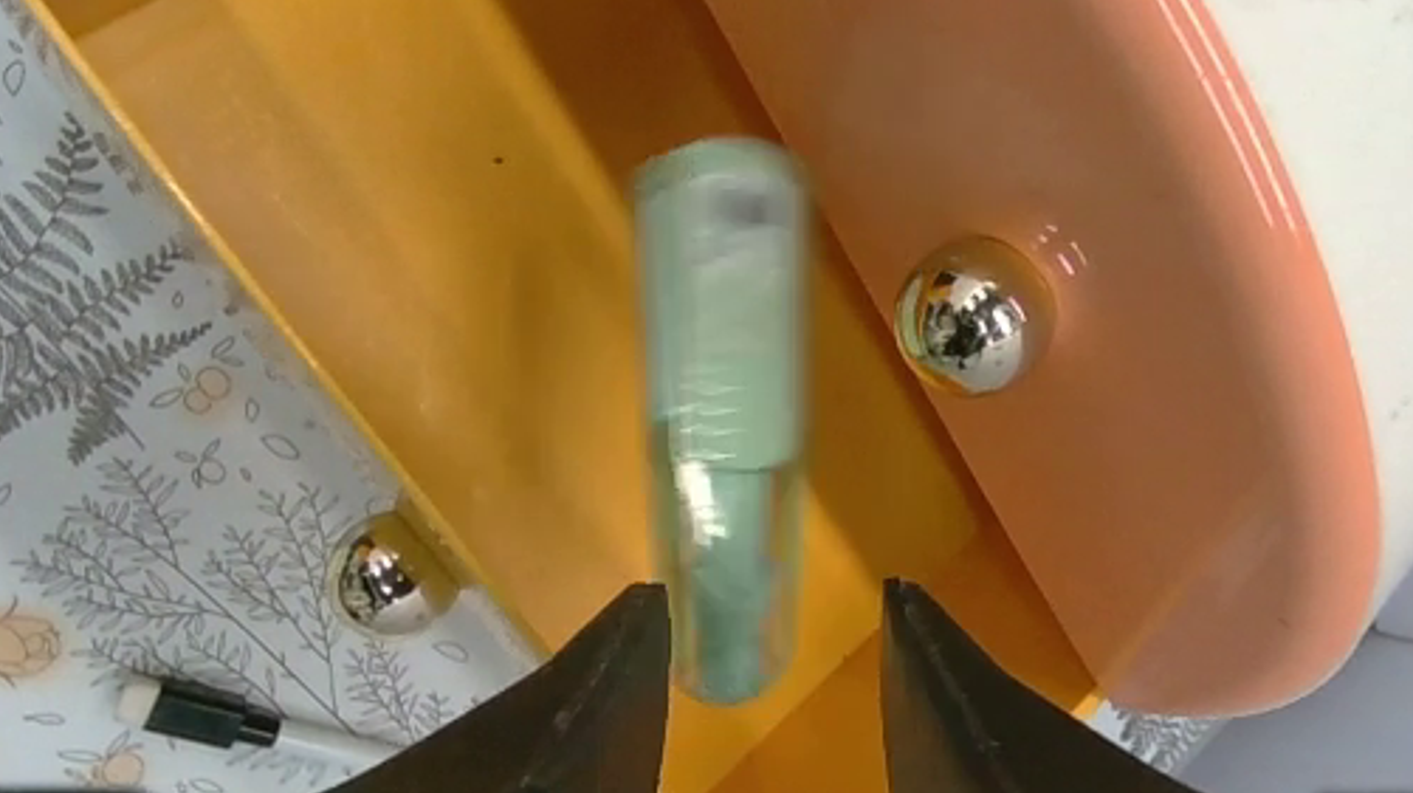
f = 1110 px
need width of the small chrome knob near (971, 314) ~2.2 cm.
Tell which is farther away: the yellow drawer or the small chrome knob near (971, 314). The yellow drawer.
